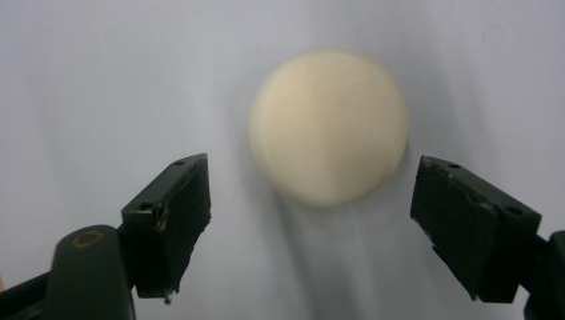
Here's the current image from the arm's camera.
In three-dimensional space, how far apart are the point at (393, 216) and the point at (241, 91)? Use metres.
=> roughly 0.101 metres
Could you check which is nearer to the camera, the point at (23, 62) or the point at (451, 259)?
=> The point at (451, 259) sits closer.
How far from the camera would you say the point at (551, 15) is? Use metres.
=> It's roughly 0.149 metres from the lens.
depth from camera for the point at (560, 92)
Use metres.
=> 0.150 metres.
